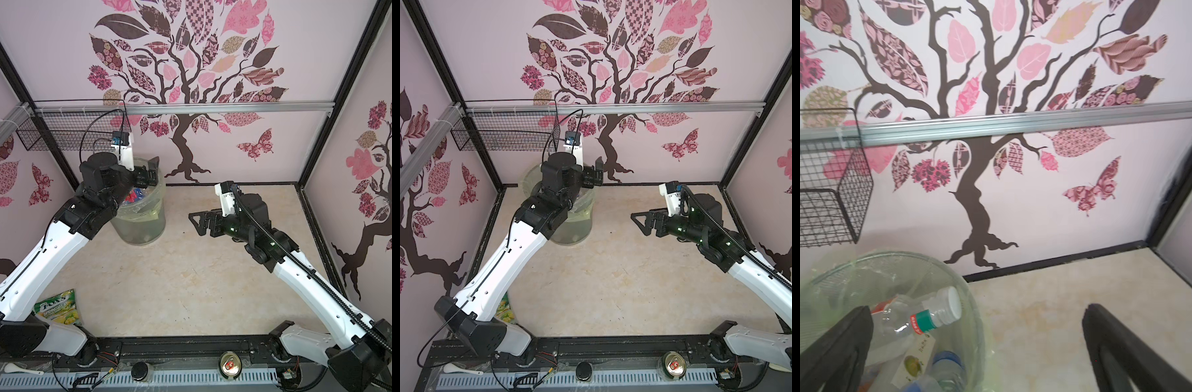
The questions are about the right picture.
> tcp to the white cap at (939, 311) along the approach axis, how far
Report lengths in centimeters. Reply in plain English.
The gripper's remaining advance to be level with the white cap at (939, 311) is 12.7 centimeters.
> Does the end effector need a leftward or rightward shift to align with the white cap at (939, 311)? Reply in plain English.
With respect to the fingers, the white cap at (939, 311) is located on the left.
